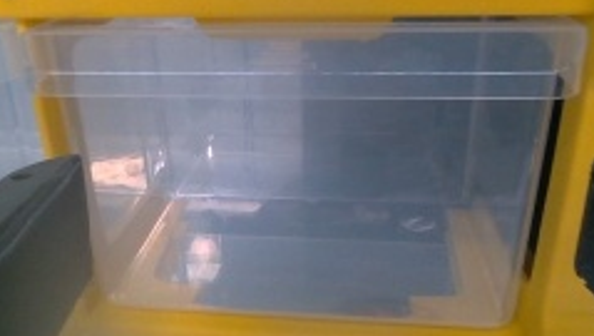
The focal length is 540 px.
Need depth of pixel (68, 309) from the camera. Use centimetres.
8.8cm
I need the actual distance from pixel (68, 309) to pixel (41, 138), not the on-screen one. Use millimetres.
56mm
